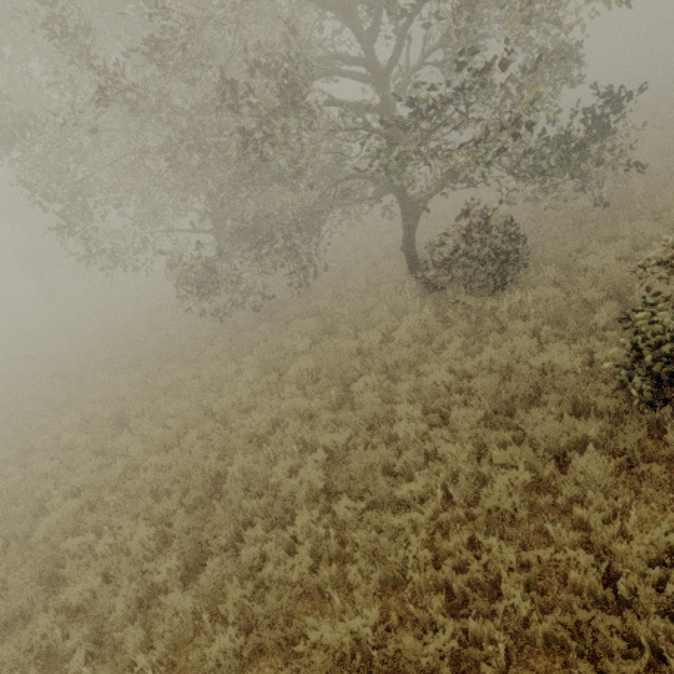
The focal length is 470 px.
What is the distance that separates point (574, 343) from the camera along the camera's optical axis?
387 inches

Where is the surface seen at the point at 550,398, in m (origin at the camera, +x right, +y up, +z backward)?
(3.37, -1.00, -7.94)

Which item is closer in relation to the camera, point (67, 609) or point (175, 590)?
point (175, 590)

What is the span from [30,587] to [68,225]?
12.9 metres

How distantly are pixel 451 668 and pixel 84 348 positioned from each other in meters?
23.2

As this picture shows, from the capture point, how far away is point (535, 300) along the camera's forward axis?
1194 cm

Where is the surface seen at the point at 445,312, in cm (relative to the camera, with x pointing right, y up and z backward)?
(276, 60, -1272)

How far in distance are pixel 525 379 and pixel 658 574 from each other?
4.22m

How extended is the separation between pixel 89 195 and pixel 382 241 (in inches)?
469

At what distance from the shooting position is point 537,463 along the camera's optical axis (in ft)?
21.9

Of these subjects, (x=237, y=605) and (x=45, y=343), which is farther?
(x=45, y=343)

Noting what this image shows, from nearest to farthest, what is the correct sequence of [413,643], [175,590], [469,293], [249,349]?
1. [413,643]
2. [175,590]
3. [469,293]
4. [249,349]

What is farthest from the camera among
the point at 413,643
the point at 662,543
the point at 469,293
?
the point at 469,293

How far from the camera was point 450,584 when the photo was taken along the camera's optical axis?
18.2 ft

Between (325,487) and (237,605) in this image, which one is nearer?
(237,605)

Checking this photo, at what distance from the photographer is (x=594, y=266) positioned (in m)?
12.3

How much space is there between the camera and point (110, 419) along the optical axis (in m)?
12.2

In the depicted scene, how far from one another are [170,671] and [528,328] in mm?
8926

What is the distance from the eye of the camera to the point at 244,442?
967cm

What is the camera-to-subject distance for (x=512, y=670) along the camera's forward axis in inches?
175

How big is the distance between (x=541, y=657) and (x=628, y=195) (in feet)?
49.2

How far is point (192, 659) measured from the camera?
558cm

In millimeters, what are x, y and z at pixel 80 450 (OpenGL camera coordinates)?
(-6689, -2955, -11565)
